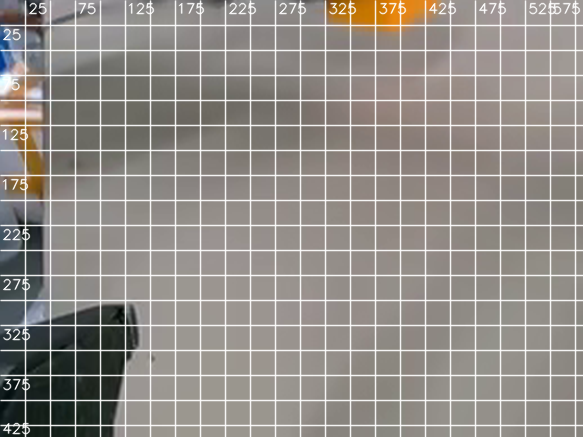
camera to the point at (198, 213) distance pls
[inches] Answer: 11.8 inches
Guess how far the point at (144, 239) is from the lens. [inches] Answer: 11.4 inches
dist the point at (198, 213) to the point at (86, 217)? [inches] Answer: 1.5 inches
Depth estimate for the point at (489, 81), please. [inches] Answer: 13.9 inches
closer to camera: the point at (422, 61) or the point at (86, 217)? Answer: The point at (86, 217)
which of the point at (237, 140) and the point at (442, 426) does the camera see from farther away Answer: The point at (237, 140)
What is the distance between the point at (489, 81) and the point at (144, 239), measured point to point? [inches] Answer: 6.0 inches
